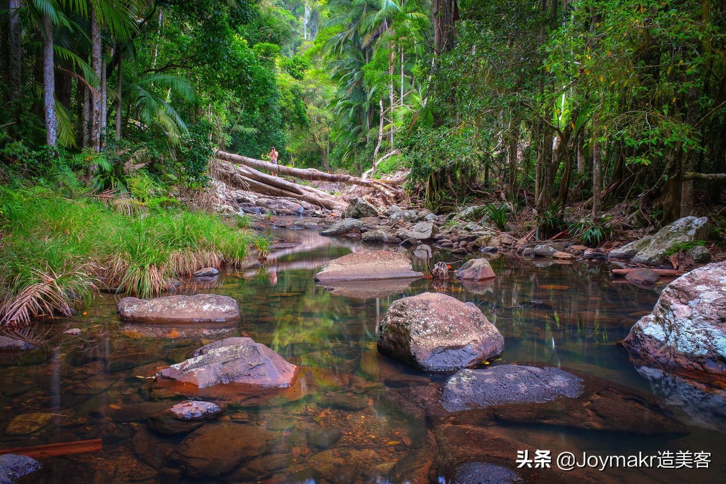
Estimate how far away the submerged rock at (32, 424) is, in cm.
243.8
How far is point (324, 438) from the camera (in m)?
2.430
